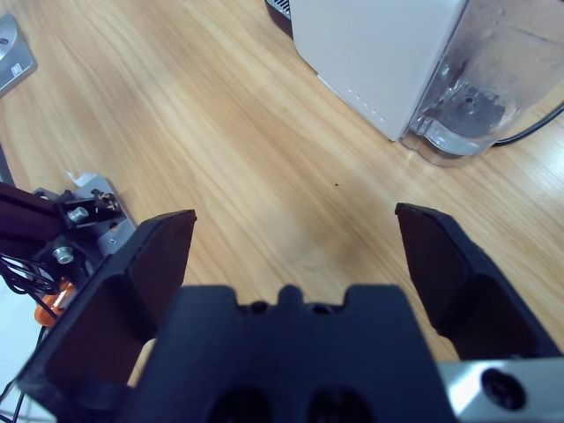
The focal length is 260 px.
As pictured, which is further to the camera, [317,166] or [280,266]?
[317,166]

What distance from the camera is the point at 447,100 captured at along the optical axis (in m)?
0.20

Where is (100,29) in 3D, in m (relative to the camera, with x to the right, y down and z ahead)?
(-0.286, -0.294, 0.384)

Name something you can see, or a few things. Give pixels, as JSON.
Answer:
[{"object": "water tank", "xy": [475, 93]}]

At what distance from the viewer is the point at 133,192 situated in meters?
0.30

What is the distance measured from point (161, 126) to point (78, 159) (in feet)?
0.37

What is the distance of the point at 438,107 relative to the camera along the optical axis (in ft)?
0.69

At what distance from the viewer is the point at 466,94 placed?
0.19 metres

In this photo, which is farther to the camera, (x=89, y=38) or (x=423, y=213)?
(x=89, y=38)

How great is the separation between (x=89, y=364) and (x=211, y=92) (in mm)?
333

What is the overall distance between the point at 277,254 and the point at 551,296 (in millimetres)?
245

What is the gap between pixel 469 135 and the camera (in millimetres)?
217

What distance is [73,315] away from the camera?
59mm

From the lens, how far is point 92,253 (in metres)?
0.26

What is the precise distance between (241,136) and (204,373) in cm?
29.0

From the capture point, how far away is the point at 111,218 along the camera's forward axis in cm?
26.8

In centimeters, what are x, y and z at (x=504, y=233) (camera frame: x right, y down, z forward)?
(19.9, 0.8, 24.0)

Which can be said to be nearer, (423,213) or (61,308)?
(423,213)
